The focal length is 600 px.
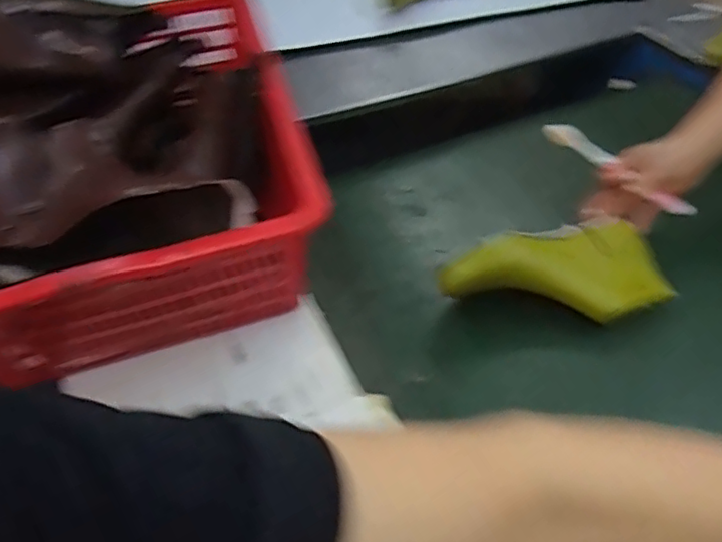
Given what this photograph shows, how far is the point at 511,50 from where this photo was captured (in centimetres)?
99.6

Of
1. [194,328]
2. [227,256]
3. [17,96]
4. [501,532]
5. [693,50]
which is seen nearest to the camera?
[501,532]

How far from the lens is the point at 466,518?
23.4 cm

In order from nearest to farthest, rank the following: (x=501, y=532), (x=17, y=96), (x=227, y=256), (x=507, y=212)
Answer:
(x=501, y=532)
(x=227, y=256)
(x=17, y=96)
(x=507, y=212)

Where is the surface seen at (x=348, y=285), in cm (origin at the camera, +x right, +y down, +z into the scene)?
(-1.1, 1.5, 67.9)

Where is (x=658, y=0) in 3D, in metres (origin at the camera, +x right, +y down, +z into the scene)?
(0.582, -0.529, 1.111)

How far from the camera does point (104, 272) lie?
46.8 centimetres

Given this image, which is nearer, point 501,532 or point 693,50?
point 501,532

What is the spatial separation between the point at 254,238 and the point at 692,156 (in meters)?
0.514

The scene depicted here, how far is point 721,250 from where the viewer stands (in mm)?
790

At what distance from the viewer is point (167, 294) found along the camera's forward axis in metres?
0.523

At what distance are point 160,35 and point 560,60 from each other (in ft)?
2.116

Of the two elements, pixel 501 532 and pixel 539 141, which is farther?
pixel 539 141

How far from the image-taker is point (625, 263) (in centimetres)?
60.5

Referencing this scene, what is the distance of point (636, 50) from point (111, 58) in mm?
850

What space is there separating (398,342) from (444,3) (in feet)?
2.265

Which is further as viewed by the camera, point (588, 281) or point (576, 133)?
point (576, 133)

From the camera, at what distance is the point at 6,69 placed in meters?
0.644

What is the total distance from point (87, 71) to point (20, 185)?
19.9 centimetres

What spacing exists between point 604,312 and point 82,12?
0.645m

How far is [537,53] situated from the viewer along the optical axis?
39.35 inches

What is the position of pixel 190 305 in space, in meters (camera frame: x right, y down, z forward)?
(-0.146, 0.029, 0.546)

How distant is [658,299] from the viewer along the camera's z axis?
0.604 m
